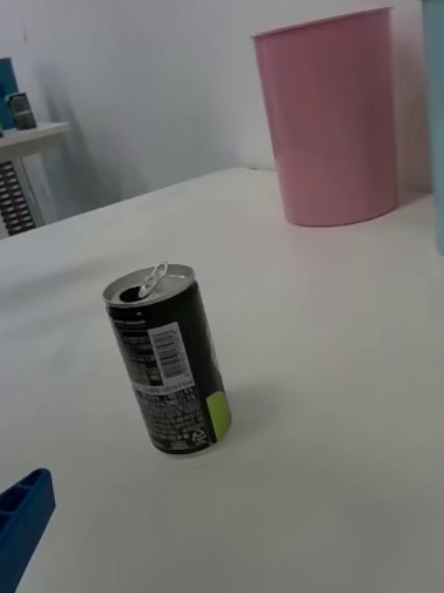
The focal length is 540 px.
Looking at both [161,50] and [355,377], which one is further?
[161,50]

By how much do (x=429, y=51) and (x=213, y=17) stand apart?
64.6cm

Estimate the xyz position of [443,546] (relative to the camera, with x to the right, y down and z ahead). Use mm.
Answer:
(96, 109, 224)

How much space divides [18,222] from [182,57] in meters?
2.25

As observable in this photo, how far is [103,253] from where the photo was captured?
2.437ft

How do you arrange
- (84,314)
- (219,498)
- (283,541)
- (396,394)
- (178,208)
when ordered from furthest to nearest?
(178,208) → (84,314) → (396,394) → (219,498) → (283,541)

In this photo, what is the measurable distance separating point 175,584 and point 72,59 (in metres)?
1.80

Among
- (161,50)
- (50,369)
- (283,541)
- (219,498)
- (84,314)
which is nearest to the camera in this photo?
(283,541)

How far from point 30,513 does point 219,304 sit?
15.41 inches

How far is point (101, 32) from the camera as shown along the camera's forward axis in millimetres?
1469

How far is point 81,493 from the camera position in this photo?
308 millimetres

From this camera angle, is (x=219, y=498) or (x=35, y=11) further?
(x=35, y=11)

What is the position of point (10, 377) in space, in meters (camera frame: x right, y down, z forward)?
(-0.178, 0.069, 0.462)

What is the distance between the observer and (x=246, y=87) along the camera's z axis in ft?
3.23

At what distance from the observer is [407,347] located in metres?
0.38

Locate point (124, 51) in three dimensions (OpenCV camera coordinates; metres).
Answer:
(-0.241, -0.606, 1.382)

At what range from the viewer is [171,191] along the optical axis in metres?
1.03

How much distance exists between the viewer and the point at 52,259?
2.524 ft

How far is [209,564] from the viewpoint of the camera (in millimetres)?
243

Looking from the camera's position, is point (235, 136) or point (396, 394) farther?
point (235, 136)

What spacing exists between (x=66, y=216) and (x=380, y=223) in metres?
2.25

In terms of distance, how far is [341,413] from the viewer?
32.4 cm

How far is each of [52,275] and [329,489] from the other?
523 mm
